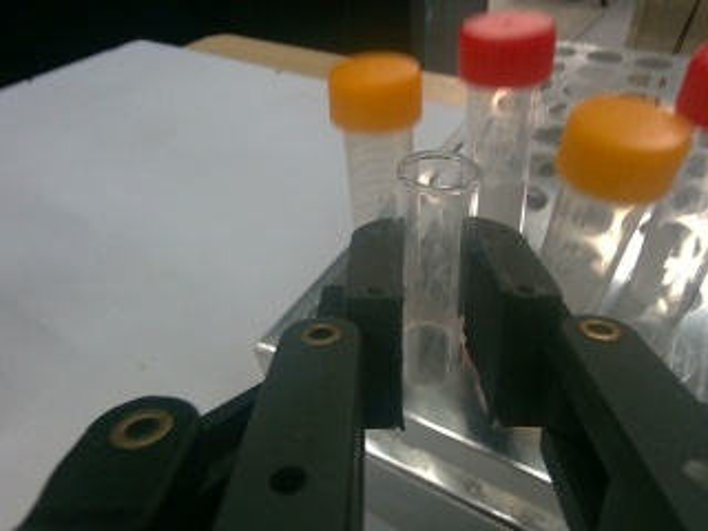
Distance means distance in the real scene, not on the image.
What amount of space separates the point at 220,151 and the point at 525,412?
0.313 metres

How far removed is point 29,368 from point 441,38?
167.3 centimetres

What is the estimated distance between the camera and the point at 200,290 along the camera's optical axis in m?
0.245

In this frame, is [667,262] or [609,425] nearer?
[609,425]

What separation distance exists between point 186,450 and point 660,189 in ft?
0.267

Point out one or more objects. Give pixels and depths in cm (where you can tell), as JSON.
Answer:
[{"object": "open glass tube", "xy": [436, 251]}, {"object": "metal rack", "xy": [693, 332], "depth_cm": 11.0}]

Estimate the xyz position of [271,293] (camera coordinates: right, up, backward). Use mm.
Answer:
(-40, -13, -240)

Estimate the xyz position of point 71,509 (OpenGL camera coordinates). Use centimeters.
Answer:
(-2.7, -2.4, -4.9)

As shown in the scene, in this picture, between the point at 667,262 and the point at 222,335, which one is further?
the point at 222,335

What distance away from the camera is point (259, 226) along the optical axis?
11.01 inches

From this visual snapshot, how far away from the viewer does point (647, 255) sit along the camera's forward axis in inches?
4.39

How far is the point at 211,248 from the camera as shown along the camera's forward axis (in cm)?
26.9

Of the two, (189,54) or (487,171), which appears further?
(189,54)

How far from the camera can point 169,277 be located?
255 millimetres

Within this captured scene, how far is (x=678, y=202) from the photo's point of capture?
0.097 m

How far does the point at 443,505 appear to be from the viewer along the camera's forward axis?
0.124 metres

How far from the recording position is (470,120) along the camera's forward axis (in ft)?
0.378

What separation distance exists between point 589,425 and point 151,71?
51.2 cm
